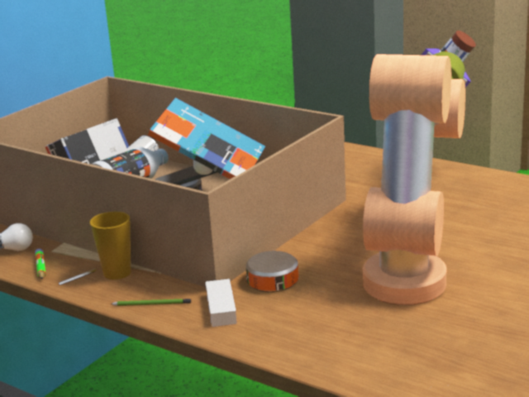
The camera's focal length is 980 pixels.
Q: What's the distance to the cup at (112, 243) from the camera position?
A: approx. 5.3 feet
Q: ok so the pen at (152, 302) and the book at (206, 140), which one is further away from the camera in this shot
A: the book
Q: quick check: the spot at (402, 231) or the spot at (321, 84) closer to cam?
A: the spot at (402, 231)
